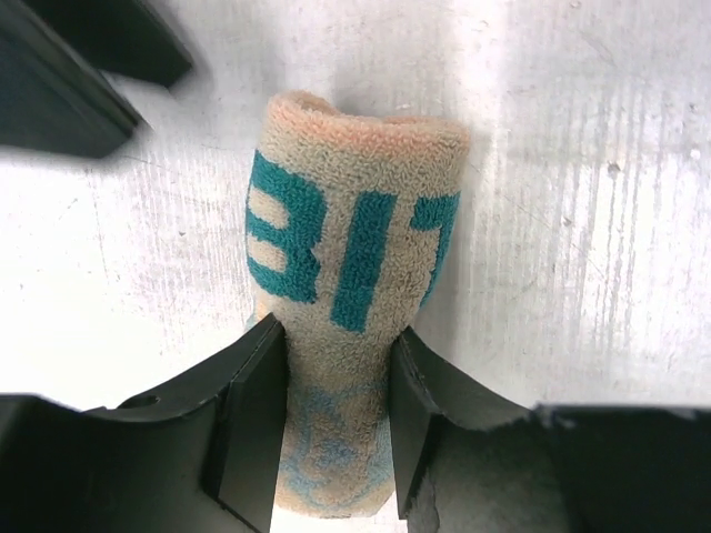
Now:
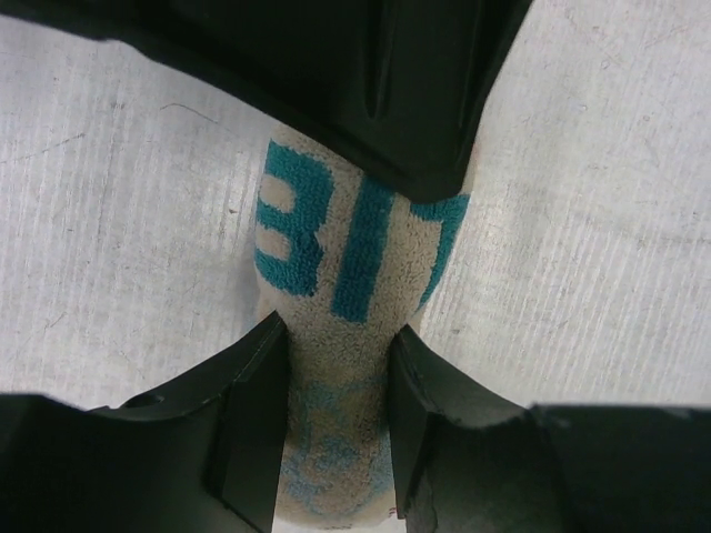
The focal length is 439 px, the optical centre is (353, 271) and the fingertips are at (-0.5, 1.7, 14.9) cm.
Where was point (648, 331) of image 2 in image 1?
[665, 278]
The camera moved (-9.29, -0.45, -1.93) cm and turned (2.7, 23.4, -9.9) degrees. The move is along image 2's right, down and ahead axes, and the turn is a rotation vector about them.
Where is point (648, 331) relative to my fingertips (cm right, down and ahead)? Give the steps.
Same point in image 1: (665, 278)
Lens distortion: small
Without the rotation = (665, 278) rotated by (-2.7, -23.4, 9.9) degrees = (441, 327)
Shift in x = 441 - 648 = -207 px
Pixels from centre = 441 - 353 = 88 px
Depth = (focal length * move right - pixels from centre * move ahead) / shift = (439 * (-9.29) - 88 * (-1.93)) / (-207) = (-4078.31 - (-169.84)) / (-207) = -3908.47 / (-207) = 18.9 cm
Right of the camera ~ 12.9 cm
Down from the camera ~ 2.6 cm
Offset = (right, down, depth) - fingertips = (12.9, 2.6, 18.9) - (-0.5, 1.7, 14.9) = (13.4, 0.9, 4.0) cm
Between the fingers? no
